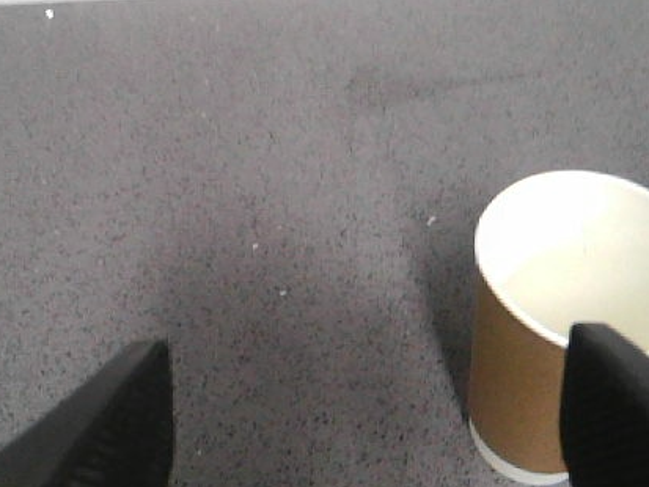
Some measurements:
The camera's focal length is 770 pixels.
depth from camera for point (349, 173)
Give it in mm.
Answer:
491 mm
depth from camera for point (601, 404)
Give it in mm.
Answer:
99 mm
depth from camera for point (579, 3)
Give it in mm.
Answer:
620 mm
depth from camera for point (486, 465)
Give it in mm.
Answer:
364 mm
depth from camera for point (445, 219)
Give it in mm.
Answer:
465 mm
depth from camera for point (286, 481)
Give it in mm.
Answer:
360 mm
